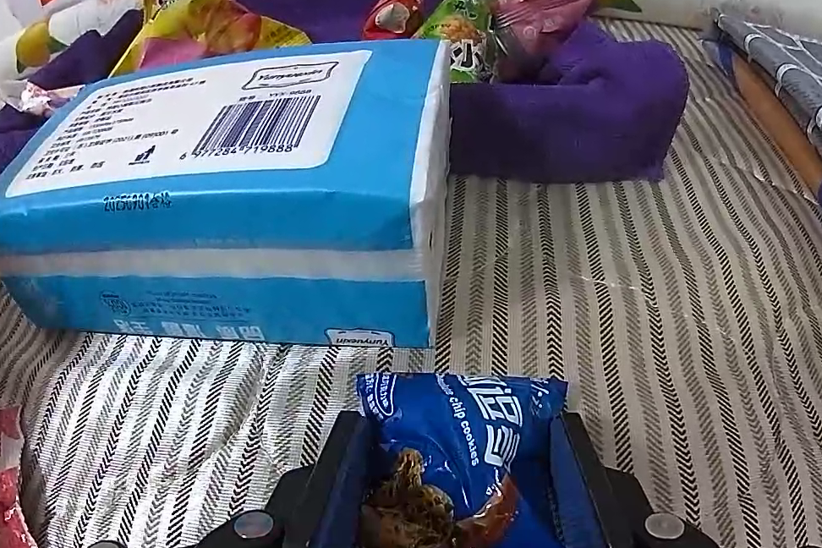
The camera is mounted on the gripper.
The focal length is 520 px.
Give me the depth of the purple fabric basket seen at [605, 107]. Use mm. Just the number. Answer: 175
